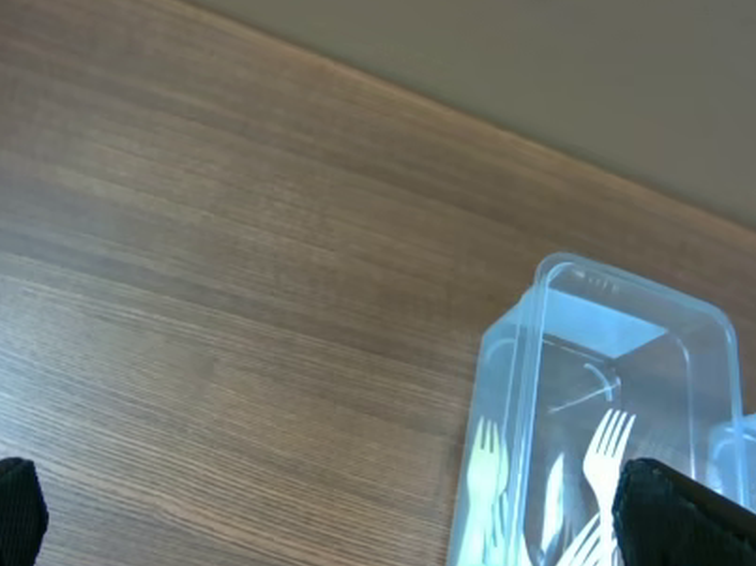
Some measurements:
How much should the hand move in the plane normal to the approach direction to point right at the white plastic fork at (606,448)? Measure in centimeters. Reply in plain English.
The sideways and vertical offset from the gripper's axis to the white plastic fork at (606,448) is 19.0 centimeters right and 22.4 centimeters down.
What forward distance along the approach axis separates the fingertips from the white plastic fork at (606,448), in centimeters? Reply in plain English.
In the pointing direction, the distance still to close between the jaws and the white plastic fork at (606,448) is 25.6 centimeters.
